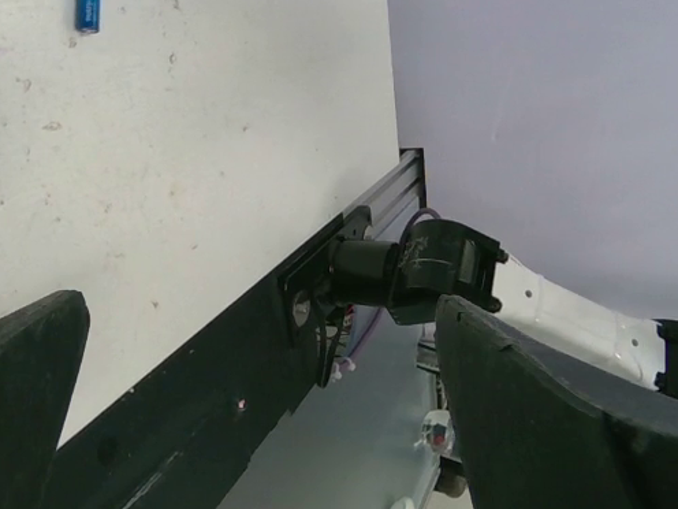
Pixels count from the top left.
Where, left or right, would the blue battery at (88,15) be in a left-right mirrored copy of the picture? right
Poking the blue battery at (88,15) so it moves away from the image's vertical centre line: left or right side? right
